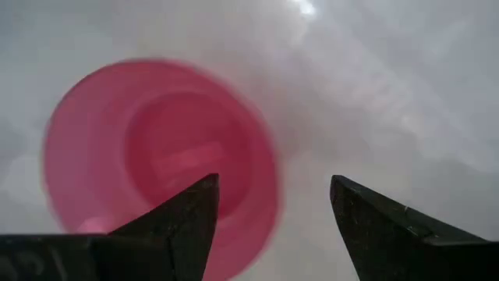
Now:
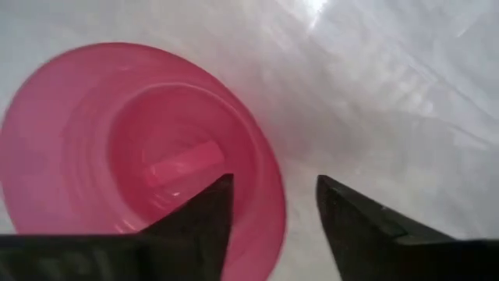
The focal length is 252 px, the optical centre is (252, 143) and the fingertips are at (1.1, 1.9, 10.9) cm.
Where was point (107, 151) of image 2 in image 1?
[123, 148]
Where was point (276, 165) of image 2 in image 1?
[276, 161]
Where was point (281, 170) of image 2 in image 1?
[280, 166]
